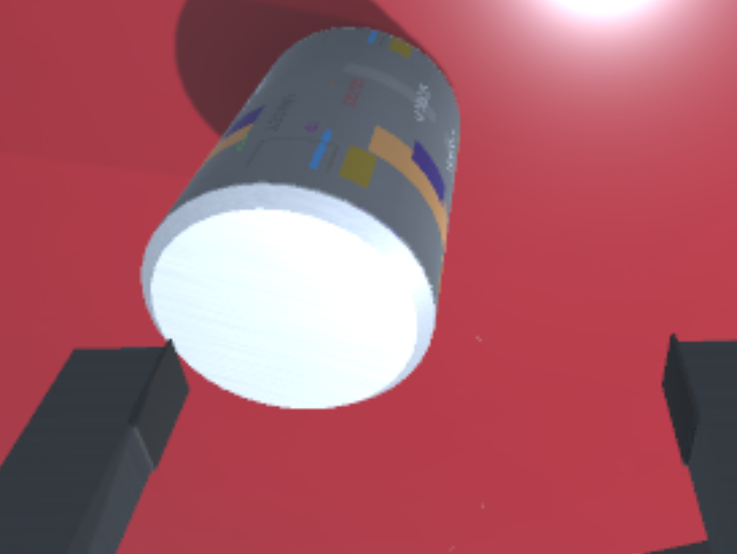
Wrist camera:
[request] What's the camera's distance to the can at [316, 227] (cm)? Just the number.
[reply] 16.8
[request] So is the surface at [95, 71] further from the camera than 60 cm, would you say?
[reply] No
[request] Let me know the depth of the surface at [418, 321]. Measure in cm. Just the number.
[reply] 18.2
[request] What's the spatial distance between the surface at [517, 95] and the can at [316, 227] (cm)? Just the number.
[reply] 12.1
